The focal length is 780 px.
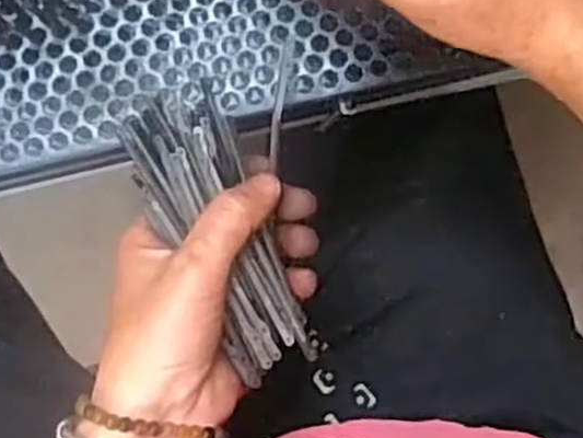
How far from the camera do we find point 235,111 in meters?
0.356

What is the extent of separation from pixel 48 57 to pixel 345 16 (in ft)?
0.462

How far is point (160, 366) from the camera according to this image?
1.007 ft

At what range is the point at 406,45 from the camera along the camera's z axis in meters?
0.363

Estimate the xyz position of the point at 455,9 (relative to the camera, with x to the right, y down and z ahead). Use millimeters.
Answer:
(58, -77, 289)

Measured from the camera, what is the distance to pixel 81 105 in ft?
1.161

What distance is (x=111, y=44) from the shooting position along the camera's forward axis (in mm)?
356

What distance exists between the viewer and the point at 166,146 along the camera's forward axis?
33.7 centimetres

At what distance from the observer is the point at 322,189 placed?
0.509 meters

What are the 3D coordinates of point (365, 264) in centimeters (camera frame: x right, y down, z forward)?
(4.3, 2.6, 49.9)

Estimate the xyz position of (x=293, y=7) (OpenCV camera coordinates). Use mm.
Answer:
(0, -100, 363)

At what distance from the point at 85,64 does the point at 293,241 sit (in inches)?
5.02

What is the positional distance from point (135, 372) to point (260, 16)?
171 millimetres

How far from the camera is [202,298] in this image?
31.3 cm

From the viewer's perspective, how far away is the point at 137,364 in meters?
0.306

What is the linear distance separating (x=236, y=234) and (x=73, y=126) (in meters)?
0.099
